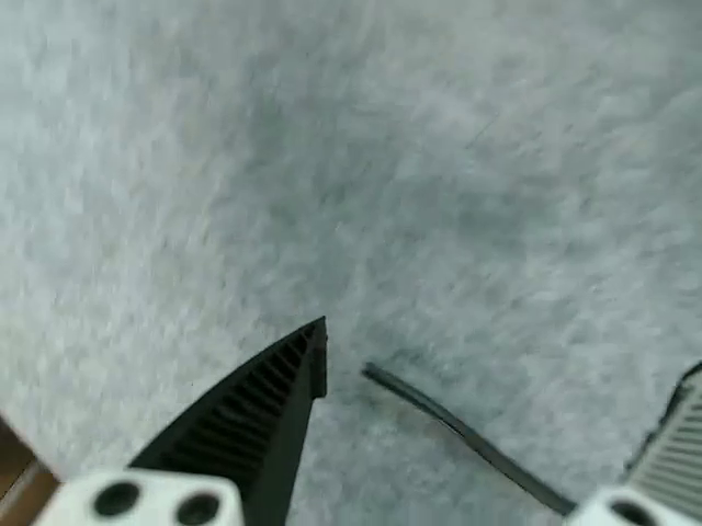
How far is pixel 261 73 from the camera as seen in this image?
0.218 m

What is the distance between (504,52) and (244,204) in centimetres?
12.1

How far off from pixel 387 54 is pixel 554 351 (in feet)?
0.437

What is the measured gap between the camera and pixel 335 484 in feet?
0.605

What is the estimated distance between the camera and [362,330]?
19.1 centimetres

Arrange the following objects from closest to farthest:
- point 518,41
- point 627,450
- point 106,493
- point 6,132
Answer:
point 106,493 < point 627,450 < point 518,41 < point 6,132

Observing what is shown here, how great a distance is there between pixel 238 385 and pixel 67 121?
200 millimetres

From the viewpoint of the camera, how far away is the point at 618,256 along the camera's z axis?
0.568 feet

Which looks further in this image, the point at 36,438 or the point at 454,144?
the point at 36,438

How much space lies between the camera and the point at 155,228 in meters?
0.219

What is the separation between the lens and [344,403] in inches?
7.40

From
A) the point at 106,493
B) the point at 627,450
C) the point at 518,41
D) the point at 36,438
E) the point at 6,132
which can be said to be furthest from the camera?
the point at 6,132

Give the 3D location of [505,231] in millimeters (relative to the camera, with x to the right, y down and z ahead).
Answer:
(57, -12, 184)

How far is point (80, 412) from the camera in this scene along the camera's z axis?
0.698 feet

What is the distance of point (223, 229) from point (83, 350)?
0.267ft

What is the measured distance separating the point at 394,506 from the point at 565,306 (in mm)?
94

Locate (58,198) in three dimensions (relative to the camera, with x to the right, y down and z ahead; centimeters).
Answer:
(-13.7, -3.1, 23.4)

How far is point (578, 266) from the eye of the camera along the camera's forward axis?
0.176m

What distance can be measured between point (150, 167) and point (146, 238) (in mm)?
33

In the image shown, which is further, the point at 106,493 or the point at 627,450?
the point at 627,450

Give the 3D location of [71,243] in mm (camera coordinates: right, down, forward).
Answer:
(-128, -10, 228)

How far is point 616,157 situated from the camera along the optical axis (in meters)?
0.178
